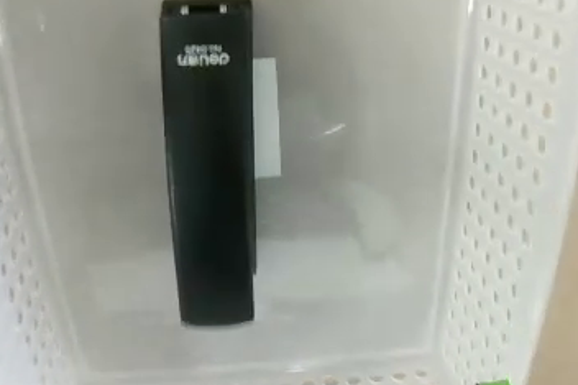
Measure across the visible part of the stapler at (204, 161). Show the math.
True size: about 2.9 cm
Edge pixels: (167, 162), (254, 160)
Size in pixels = sqrt((254 - 167)^2 + (162 - 160)^2) = 87 px
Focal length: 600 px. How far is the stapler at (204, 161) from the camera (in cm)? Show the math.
Distance from the camera = focal length * true size / size in pixels = 600 * 2.9 / 87 = 20.0 cm
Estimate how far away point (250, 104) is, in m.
0.19
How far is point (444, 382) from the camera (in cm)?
29.1
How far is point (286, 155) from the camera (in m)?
0.24
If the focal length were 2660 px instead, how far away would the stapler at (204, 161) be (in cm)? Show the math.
Distance from the camera = focal length * true size / size in pixels = 2660 * 2.9 / 87 = 88.7 cm
